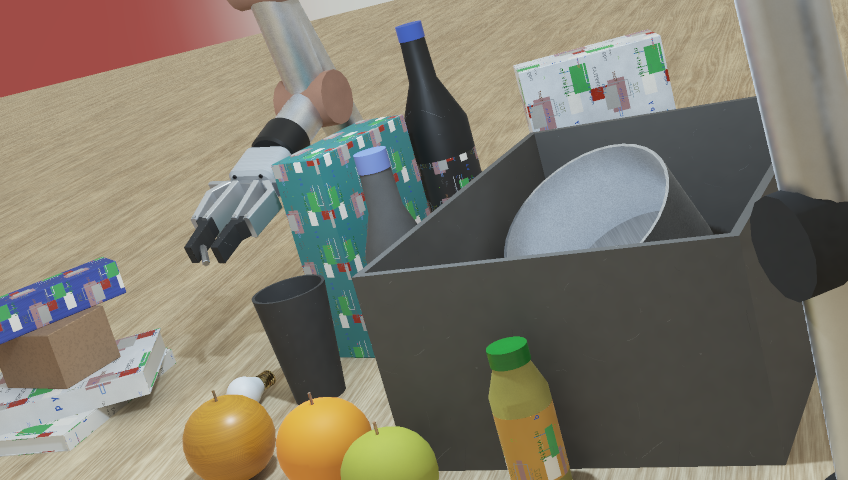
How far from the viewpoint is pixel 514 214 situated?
119.8 cm

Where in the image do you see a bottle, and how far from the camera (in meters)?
(525, 414), 0.855 meters

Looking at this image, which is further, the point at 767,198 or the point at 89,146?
the point at 89,146

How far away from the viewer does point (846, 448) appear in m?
0.693

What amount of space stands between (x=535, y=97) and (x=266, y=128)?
308 mm

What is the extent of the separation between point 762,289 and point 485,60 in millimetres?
2303

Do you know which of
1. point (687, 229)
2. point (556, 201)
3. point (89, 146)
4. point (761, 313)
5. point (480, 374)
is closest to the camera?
point (761, 313)

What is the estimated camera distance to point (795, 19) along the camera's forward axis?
2.053 ft

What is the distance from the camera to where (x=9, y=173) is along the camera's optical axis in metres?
3.445

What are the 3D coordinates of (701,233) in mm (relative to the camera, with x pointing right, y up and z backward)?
(244, 6, -1072)

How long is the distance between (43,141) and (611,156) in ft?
10.524

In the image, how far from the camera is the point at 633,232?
1.173 metres

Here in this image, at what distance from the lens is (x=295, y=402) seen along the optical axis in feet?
3.911

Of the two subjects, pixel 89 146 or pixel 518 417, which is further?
pixel 89 146

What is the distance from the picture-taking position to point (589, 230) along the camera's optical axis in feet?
3.911

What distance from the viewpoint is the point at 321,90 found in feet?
4.545

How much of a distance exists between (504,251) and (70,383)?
19.39 inches

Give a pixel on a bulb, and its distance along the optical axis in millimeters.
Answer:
[252, 385], 1193 millimeters

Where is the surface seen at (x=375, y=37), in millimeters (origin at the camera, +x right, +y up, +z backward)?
(-174, 726, -4364)
